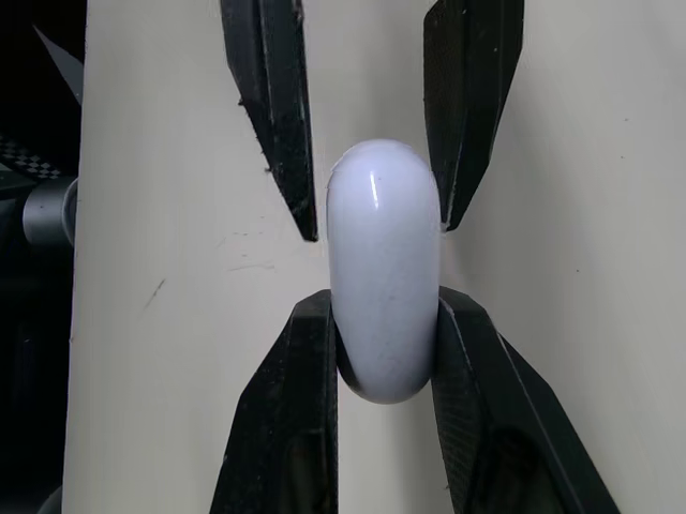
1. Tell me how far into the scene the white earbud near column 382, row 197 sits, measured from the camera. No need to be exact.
about 7 cm
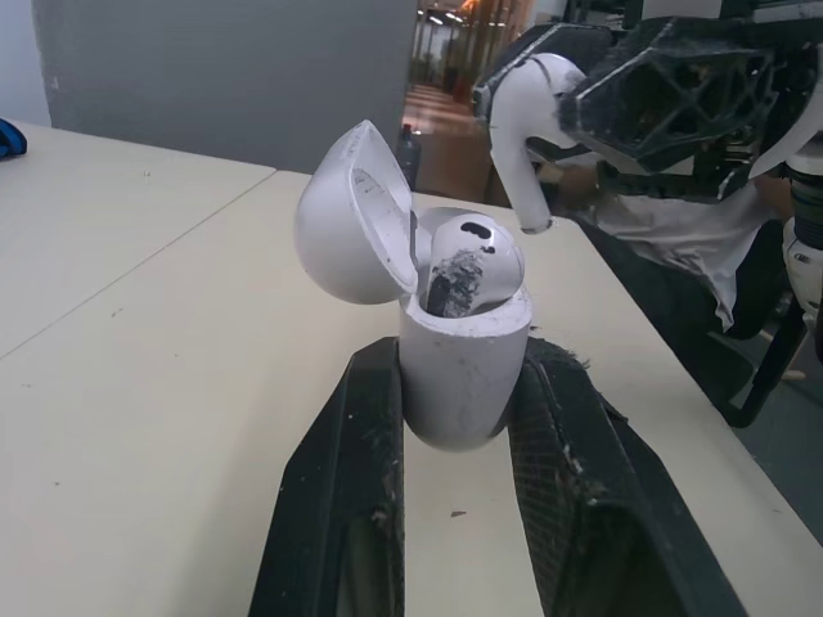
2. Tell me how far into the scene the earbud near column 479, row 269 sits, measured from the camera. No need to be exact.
about 7 cm
